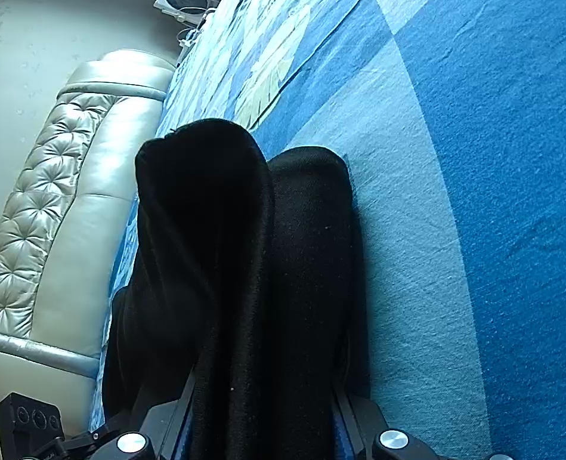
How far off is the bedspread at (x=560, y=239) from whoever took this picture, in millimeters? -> The depth is 62 mm.
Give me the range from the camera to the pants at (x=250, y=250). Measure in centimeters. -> 10.6 cm or so.
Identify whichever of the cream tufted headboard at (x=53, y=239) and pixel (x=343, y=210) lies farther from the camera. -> the cream tufted headboard at (x=53, y=239)
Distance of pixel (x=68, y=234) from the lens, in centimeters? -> The camera is 116.8 cm from pixel (x=68, y=234).
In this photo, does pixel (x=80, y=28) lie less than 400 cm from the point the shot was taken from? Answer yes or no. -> yes
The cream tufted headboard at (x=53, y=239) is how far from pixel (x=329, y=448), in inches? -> It comes to 53.5 in.
